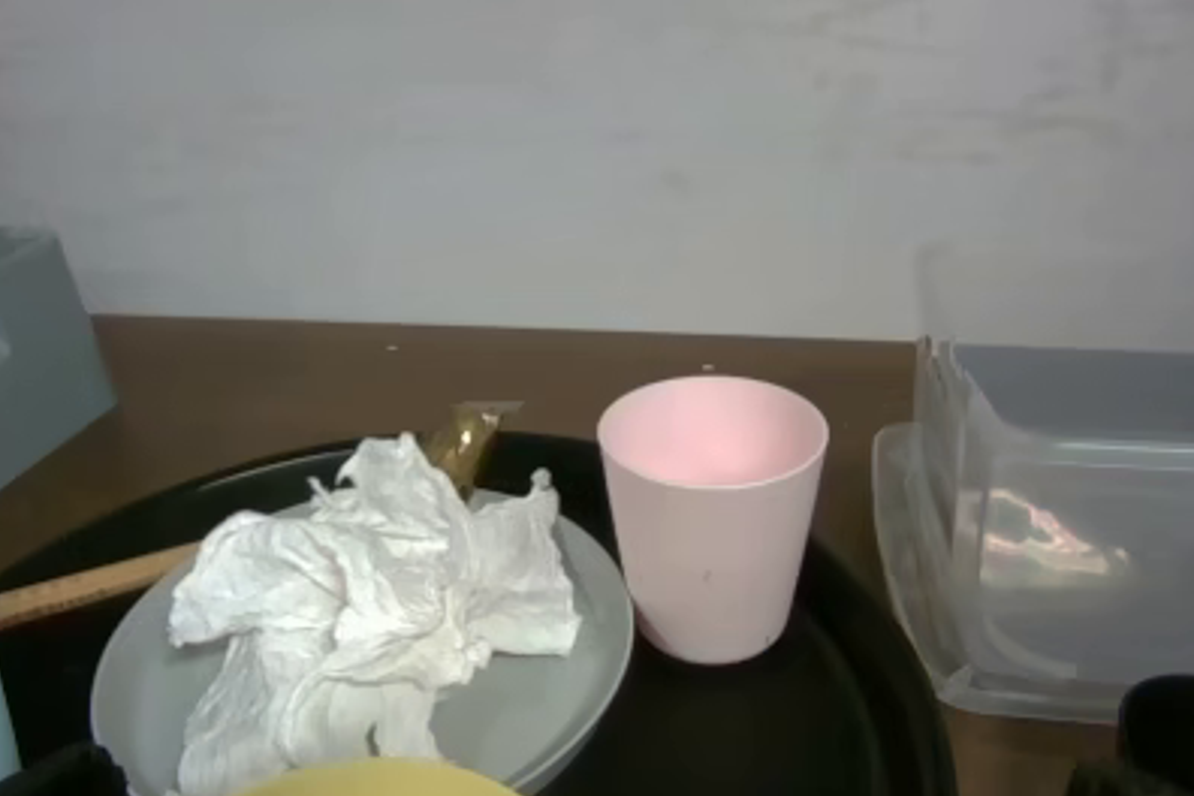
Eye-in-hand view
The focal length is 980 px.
Is the pink cup more than 9 centimetres wide from edge to edge? Answer yes or no. Answer: No.
To be placed on the pink cup, does the plate @ column 517, row 719 have to go down or up in the frame? Answer: Up.
Given that the pink cup won't move, must the plate @ column 517, row 719 go left or right to reach it? Answer: Right.
